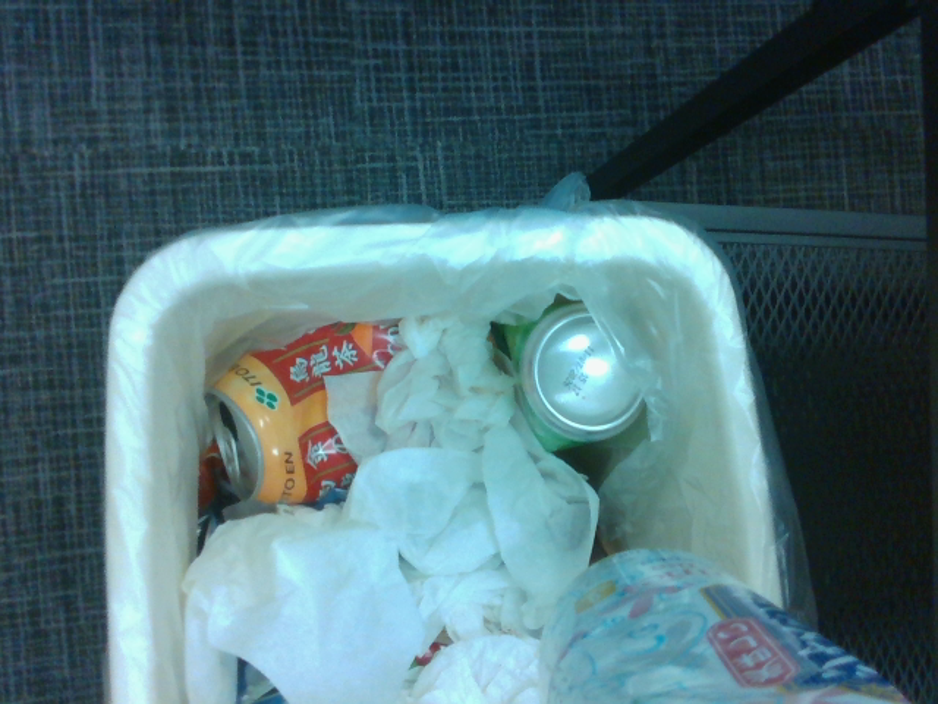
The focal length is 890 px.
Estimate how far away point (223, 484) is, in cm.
44.3
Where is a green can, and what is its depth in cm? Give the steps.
Position in the image: (579, 385)
Endpoints: (539, 321), (601, 439)
Apparent size = sqrt((601 - 539)^2 + (439 - 321)^2) = 133 px
Physical size: about 6.1 cm
Distance from the camera = focal length * physical size / apparent size = 890 * 6.1 / 133 = 40.8 cm
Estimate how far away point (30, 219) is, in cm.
71.3
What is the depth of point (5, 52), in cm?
71.0
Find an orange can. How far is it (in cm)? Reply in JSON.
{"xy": [280, 418], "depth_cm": 42.6}
